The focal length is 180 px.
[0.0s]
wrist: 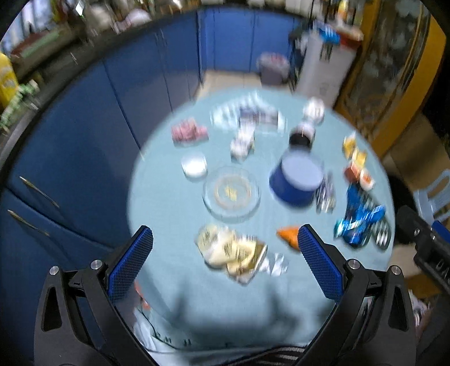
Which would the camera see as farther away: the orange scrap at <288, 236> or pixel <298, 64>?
pixel <298, 64>
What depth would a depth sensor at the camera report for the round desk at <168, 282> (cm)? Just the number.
19.1
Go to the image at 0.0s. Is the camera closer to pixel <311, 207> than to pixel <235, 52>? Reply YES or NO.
YES
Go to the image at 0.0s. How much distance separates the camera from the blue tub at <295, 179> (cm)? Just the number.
21.7
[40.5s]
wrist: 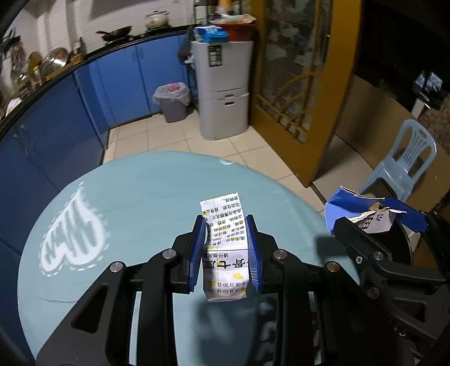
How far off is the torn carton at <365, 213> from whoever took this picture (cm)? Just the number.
10.9
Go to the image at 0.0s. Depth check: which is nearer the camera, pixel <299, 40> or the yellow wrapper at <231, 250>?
yellow wrapper at <231, 250>
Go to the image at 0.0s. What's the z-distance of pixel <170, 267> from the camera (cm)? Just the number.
20.0
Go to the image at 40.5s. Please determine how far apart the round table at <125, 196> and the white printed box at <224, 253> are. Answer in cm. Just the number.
18.8
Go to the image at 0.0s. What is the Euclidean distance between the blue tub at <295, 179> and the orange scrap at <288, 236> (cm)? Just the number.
7.6
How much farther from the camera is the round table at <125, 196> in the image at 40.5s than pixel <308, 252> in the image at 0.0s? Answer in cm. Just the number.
13.6
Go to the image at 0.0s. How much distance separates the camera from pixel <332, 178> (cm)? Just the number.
28.0
